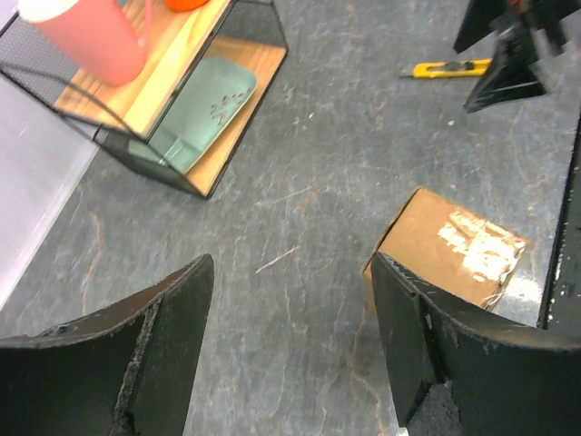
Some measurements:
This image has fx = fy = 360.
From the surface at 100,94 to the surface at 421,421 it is 48 cm.
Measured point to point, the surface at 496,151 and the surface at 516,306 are 20 cm apart.
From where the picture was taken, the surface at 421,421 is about 9 cm away.
